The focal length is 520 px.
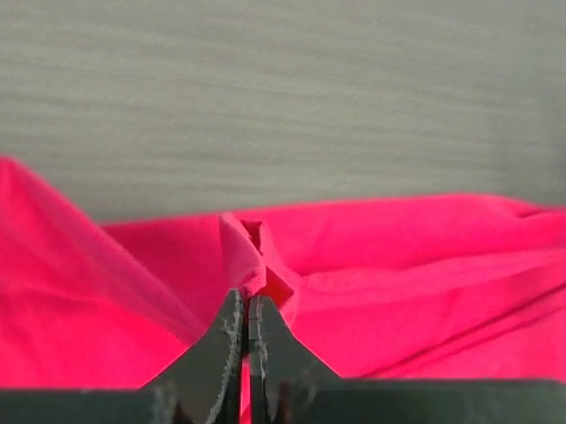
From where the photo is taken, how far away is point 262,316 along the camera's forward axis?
121 millimetres

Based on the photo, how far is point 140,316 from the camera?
0.306m

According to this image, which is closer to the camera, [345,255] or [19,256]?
[19,256]

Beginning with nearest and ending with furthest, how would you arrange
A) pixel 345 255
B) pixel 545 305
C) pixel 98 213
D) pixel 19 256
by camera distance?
pixel 19 256 → pixel 98 213 → pixel 345 255 → pixel 545 305

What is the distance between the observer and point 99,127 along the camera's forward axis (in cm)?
33.7

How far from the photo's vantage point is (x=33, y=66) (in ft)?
1.072

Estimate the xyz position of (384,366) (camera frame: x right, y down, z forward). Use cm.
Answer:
(7.6, 11.7, 38.8)

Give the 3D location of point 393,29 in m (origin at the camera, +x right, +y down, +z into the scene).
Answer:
(0.103, -0.170, 0.499)

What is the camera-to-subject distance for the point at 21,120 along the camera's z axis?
0.314m

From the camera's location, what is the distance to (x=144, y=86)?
1.181 ft

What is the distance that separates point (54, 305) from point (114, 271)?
0.126ft

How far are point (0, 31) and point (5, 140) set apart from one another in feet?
0.240

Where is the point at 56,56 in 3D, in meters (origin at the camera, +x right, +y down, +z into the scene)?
(-0.147, -0.101, 0.335)

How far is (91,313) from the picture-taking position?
0.975ft

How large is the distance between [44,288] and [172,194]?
10.3 cm

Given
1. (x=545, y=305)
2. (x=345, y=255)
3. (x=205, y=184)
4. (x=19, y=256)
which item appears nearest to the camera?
(x=19, y=256)

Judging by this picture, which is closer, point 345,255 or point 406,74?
point 345,255

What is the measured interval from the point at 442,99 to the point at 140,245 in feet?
1.081

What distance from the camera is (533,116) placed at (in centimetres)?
57.1

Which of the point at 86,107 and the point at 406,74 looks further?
the point at 406,74

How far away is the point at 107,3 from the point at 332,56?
187 mm

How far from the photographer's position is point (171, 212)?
345mm

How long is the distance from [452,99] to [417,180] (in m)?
0.107
